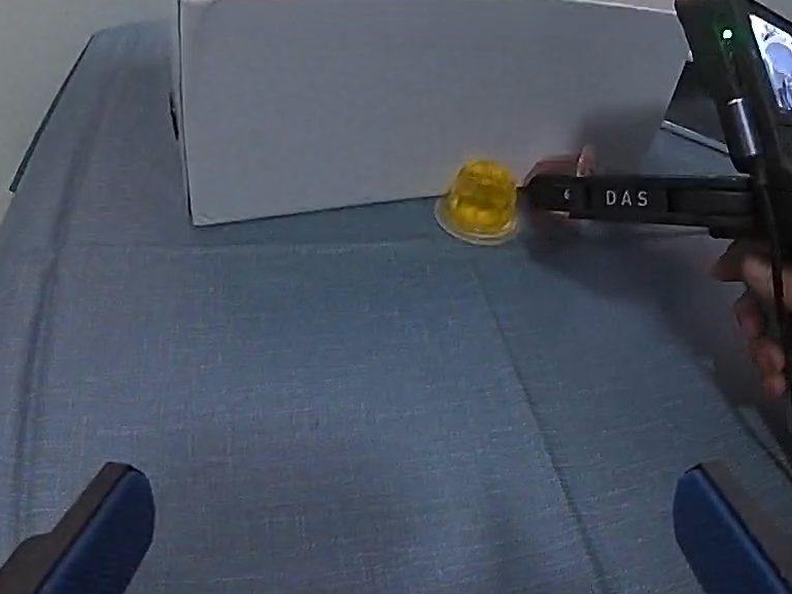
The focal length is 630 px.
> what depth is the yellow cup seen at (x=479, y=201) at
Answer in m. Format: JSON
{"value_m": 0.326}
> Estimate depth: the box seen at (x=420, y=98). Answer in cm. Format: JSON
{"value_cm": 29.7}
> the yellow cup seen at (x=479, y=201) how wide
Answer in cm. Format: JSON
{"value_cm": 4.2}
